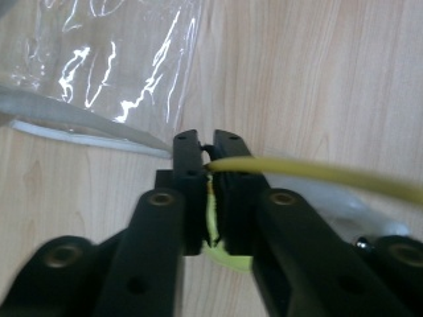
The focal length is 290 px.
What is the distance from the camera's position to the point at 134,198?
11.18 inches

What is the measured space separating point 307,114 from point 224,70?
85 mm

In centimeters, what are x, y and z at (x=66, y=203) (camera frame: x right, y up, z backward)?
(-15.8, -5.0, -29.9)

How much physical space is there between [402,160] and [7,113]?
272mm

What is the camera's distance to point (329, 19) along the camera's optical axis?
25.7 cm

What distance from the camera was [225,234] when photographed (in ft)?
0.29

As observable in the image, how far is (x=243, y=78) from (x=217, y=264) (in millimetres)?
175

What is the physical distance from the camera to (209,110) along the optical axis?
0.27m

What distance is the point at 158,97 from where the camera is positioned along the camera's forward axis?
11.15 inches

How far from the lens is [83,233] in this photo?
0.965ft

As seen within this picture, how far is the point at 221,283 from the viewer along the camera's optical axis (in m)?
0.27

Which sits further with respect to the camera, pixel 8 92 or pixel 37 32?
pixel 37 32

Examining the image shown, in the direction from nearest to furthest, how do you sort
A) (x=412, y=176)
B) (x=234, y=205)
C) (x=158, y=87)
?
1. (x=234, y=205)
2. (x=412, y=176)
3. (x=158, y=87)

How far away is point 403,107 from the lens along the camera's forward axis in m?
0.24

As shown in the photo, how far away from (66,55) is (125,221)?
7.61 inches

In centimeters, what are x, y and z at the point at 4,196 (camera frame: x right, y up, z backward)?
(-24.4, -4.5, -31.6)

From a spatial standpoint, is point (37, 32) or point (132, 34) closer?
point (132, 34)
